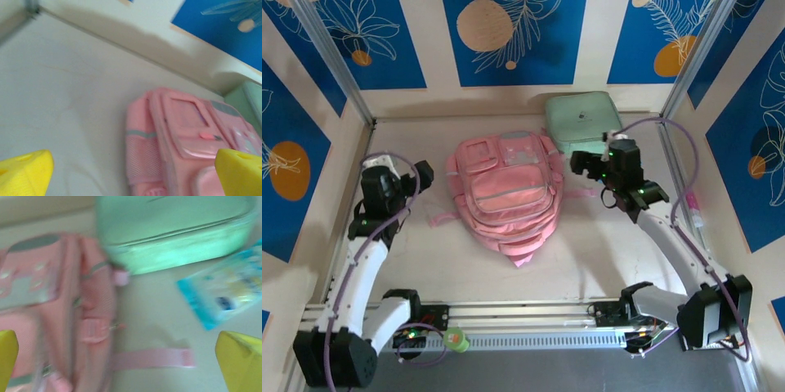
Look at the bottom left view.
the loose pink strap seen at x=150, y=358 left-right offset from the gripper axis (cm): right 5.3
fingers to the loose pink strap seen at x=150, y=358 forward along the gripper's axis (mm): 143
